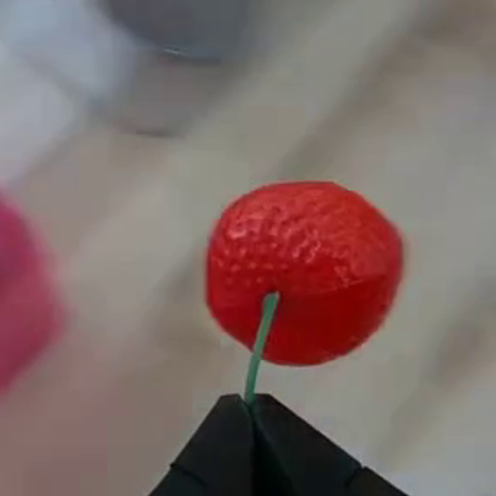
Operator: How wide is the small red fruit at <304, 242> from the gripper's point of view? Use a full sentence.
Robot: The estimated width of the small red fruit at <304, 242> is 3.8cm.
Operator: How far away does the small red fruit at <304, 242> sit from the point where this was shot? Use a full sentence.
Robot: The small red fruit at <304, 242> lies at roughly 10.5cm from the camera.
